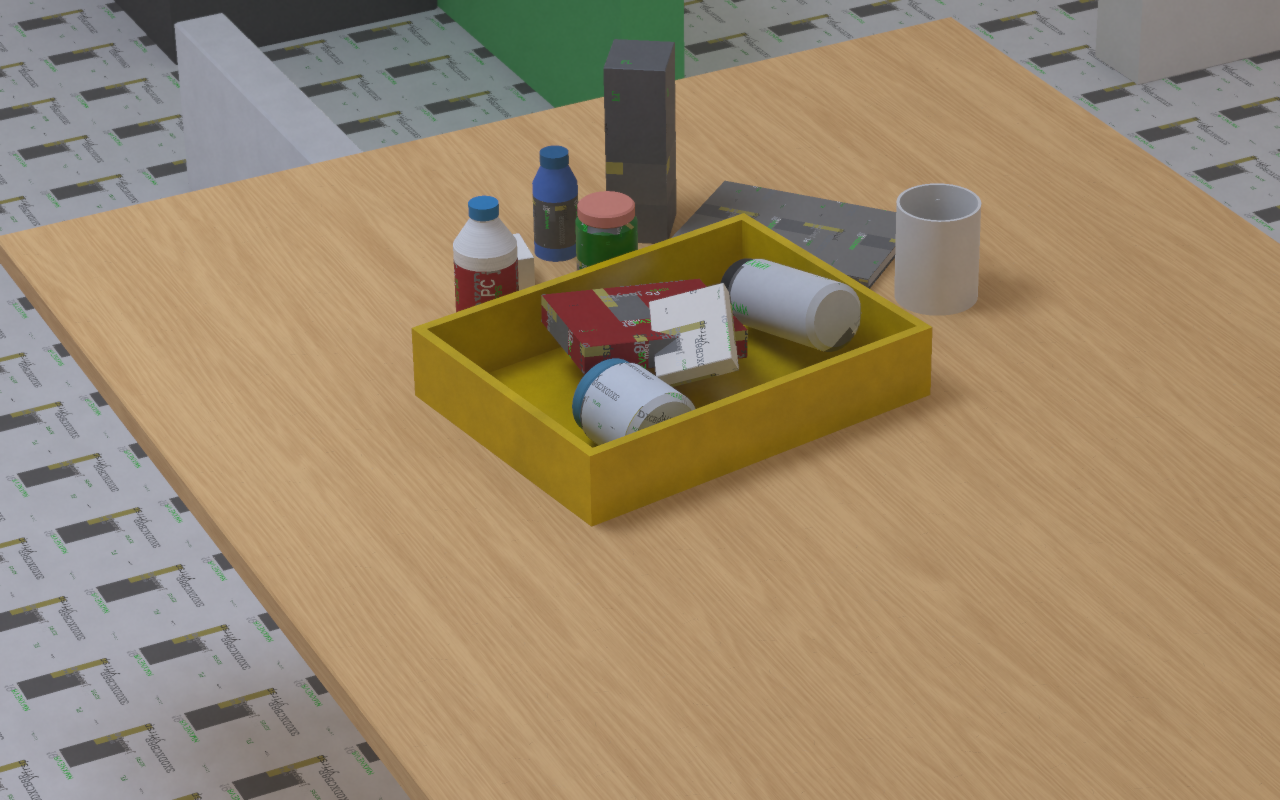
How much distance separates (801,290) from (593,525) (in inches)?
13.69

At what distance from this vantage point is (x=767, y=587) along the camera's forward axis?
125.50 inches

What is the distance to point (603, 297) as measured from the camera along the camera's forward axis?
3.500 metres

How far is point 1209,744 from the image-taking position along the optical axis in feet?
9.753

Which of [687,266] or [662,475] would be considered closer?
[662,475]

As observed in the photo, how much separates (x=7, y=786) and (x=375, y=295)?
83.1 cm

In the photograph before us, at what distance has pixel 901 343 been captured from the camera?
3.424m

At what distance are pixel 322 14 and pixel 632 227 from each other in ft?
7.833

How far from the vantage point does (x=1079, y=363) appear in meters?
3.527

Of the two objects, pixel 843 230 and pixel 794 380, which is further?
pixel 843 230

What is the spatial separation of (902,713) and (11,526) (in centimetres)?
187.6

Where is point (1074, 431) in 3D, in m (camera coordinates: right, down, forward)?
(0.413, 0.030, 3.414)

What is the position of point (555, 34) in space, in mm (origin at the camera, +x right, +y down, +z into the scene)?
(-131, -565, 5553)

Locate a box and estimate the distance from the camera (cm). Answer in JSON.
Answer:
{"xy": [642, 132], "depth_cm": 369.5}

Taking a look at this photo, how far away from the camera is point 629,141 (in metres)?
3.703

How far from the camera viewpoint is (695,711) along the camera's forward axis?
3024mm

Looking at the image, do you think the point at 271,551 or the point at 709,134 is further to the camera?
the point at 709,134

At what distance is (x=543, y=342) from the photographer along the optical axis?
3.549 metres
